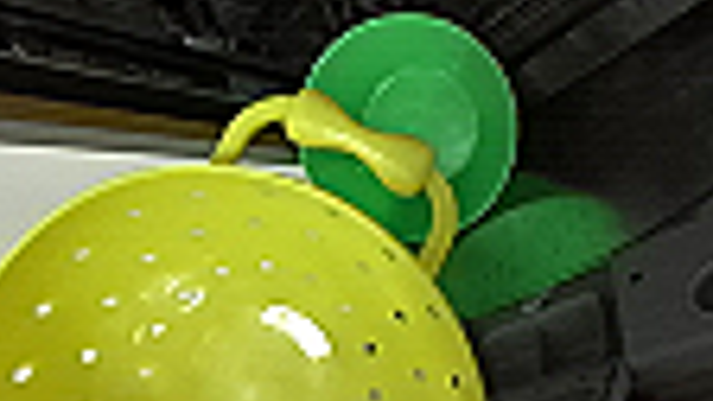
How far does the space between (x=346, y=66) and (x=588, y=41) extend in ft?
0.792

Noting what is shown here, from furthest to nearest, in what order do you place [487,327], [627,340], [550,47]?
1. [550,47]
2. [487,327]
3. [627,340]

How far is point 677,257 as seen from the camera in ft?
0.843

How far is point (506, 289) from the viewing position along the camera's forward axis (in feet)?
1.496

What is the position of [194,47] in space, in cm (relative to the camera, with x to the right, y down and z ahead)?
(-13.2, -12.6, 48.1)

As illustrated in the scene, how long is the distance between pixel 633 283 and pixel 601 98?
276 mm

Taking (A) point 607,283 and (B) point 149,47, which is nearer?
(A) point 607,283

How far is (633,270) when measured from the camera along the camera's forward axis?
0.890ft

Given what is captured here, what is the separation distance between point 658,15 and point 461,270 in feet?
0.990

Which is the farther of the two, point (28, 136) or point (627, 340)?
point (28, 136)

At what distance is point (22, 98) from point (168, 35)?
4.55 inches

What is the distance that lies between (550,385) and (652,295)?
0.061 metres

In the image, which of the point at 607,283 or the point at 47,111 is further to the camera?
the point at 47,111

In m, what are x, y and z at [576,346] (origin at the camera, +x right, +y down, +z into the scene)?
(0.107, 0.071, 0.274)

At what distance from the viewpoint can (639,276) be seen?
10.59 inches

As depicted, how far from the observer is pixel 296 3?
2.613 feet

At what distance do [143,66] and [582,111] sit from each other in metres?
0.383

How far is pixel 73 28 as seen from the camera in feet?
1.388

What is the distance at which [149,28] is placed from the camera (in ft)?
1.530

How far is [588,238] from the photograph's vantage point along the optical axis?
44.6 centimetres

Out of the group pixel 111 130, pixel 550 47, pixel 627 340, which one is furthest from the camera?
pixel 550 47

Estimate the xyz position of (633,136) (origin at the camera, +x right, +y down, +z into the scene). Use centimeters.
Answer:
(23.1, -5.3, 46.2)

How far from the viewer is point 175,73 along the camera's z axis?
1.686 ft
